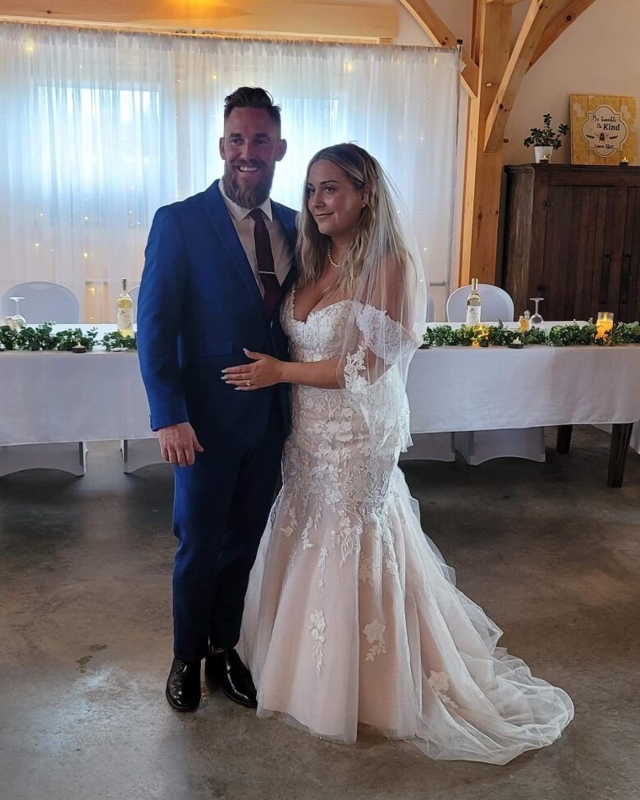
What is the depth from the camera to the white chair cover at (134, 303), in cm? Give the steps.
Edges: (136, 285), (133, 323)
True size across the line of sight ≈ 24.9 cm
Size in the image = √((136 - 133)² + (323 - 285)²) = 38 px
Focal length ≈ 820 px
Depth = focal length · true size / size in the image = 820 · 24.9 / 38 = 537.3 cm
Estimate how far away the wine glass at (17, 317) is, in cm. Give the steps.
Edges: (17, 296), (18, 331)
True size across the line of sight ≈ 16.5 cm
Size in the image = √((18 - 17)² + (331 - 296)²) = 35 px
Depth = focal length · true size / size in the image = 820 · 16.5 / 35 = 386.6 cm
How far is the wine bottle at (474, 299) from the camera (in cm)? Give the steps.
Edges: (476, 278), (472, 326)
True size across the line of sight ≈ 26.7 cm
Size in the image = √((476 - 472)² + (326 - 278)²) = 48 px
Depth = focal length · true size / size in the image = 820 · 26.7 / 48 = 456.1 cm
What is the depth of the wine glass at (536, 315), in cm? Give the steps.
Edges: (536, 297), (536, 328)
True size across the line of sight ≈ 17.5 cm
Size in the image = 328 - 297 = 31 px
Depth = focal length · true size / size in the image = 820 · 17.5 / 31 = 462.9 cm
